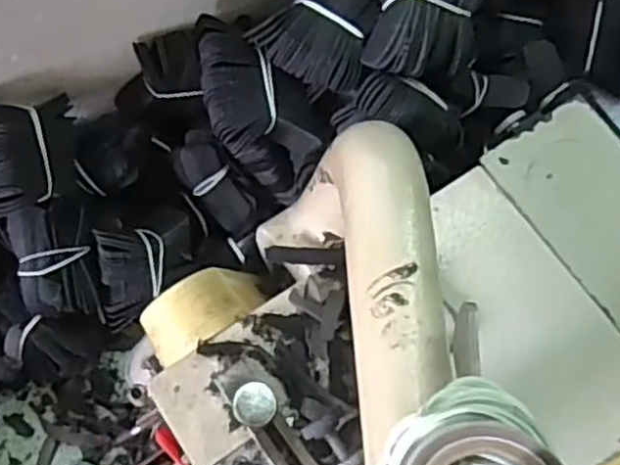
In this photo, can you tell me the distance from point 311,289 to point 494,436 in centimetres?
22.6

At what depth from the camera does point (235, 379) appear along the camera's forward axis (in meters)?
0.399

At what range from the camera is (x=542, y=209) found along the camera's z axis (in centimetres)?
46.2

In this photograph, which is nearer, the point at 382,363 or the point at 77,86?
the point at 382,363

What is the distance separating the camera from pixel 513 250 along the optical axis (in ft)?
1.474

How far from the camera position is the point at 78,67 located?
0.457 m

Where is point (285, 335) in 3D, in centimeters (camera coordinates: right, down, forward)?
(-1.5, 5.9, 41.3)

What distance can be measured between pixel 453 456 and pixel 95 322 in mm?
349

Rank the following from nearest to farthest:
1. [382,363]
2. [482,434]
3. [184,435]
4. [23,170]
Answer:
[482,434] → [382,363] → [184,435] → [23,170]

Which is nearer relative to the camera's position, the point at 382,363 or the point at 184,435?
the point at 382,363

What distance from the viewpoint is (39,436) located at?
0.508m

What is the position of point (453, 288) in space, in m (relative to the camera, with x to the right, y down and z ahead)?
(0.084, 0.033, 0.436)

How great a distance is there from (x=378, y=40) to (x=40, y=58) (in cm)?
21.1

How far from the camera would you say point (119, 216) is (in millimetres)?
509

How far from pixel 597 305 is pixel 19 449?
403mm

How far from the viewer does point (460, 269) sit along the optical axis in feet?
1.445

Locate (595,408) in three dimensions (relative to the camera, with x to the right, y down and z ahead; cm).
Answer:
(16.1, 10.1, 42.5)

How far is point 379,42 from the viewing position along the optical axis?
0.453 meters

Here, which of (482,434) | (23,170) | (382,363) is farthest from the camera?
(23,170)

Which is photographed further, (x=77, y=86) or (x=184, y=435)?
(x=77, y=86)

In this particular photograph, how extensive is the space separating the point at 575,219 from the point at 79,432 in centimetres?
37.0

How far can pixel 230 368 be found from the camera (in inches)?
15.84

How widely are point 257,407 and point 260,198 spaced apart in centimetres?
19.0
